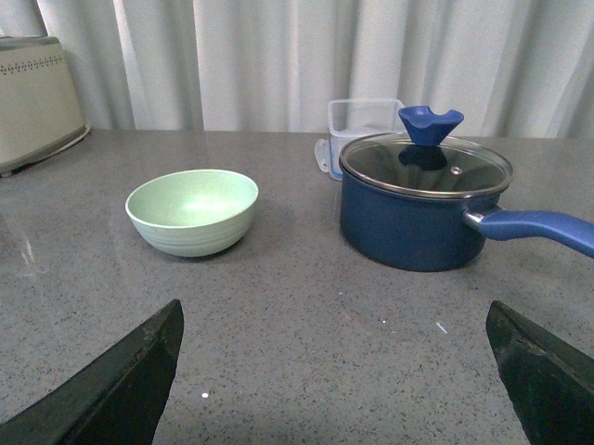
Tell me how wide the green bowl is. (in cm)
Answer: Something like 12.3 cm.
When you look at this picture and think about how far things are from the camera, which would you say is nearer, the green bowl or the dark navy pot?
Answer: The nearer one is the dark navy pot.
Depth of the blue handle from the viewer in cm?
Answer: It's about 27.0 cm away.
